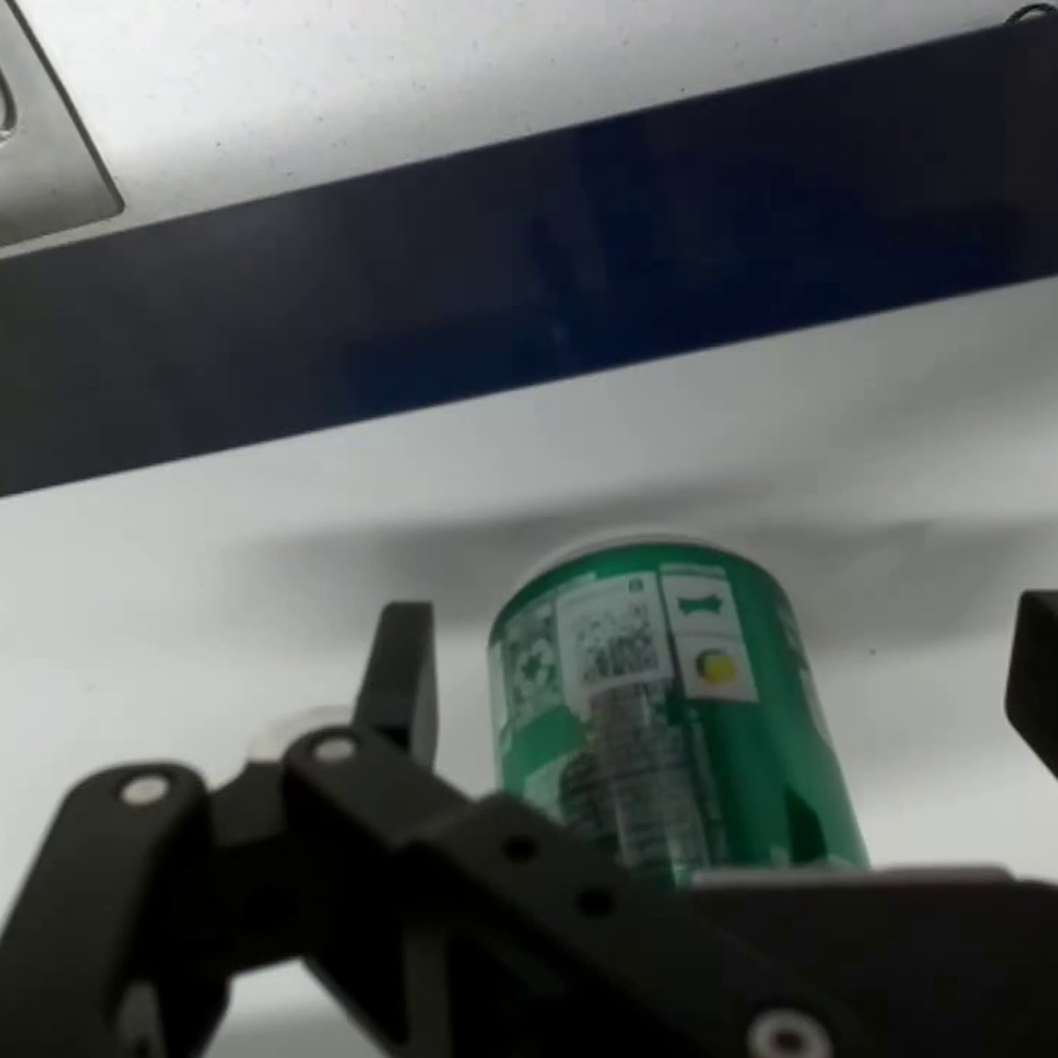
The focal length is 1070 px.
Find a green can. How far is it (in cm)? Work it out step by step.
Position in the image: (659, 722)
Endpoints: (494, 724), (816, 694)
Span in pixels = √((816 - 494)² + (724 - 694)²) = 323 px
Real span ≈ 5.1 cm
Depth = focal length × real span / span in pixels = 1070 × 5.1 / 323 = 16.9 cm
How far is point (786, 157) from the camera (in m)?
0.186
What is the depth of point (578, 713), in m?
0.159
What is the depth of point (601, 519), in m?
0.179
